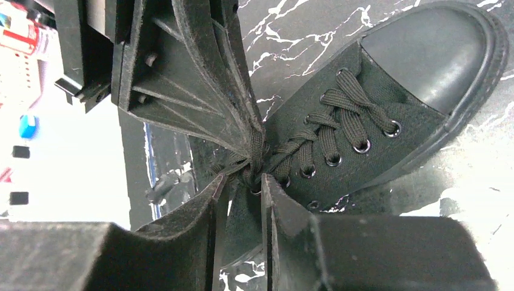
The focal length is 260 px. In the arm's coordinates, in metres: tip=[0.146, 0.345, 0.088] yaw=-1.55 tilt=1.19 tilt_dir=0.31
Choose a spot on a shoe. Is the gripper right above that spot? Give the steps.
Shoe: pixel (390, 100)
Spot straight below the gripper: (254, 180)
Error right in the image ~ 0.076 m
Error up in the image ~ 0.039 m
Image right, in the arm's axes = (cos(yaw), sin(yaw)) = (cos(-1.55), sin(-1.55)) = (0.021, -1.000)
Image up, in the arm's axes = (-sin(yaw), cos(yaw)) = (1.000, 0.021)
Move = error right * image right + error up * image up = 0.076 * (0.021, -1.000) + 0.039 * (1.000, 0.021) = (0.041, -0.075) m
Goal = tip + move = (0.146, 0.345) + (0.041, -0.075) = (0.187, 0.270) m
Length of the move = sqrt(0.041**2 + (-0.075)**2) = 0.085 m
Lined up (within 0.02 m)? 0.085 >= 0.02, so no
